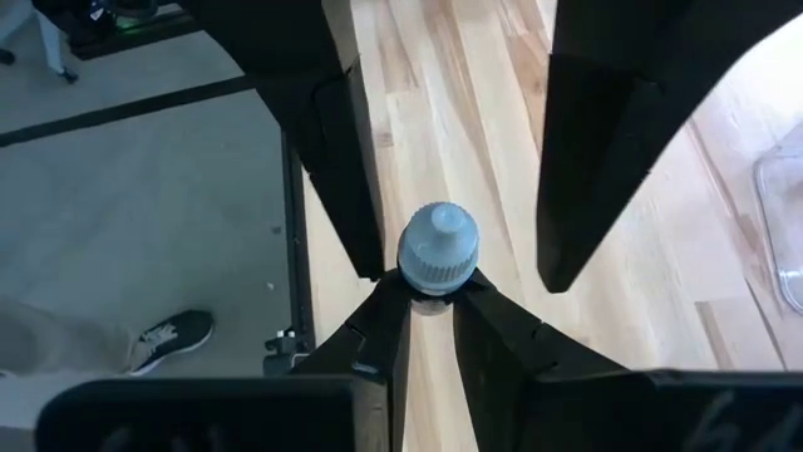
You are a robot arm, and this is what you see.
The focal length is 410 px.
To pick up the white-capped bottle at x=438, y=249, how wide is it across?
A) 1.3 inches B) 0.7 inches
B
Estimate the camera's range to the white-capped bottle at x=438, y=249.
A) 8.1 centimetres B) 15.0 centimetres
A
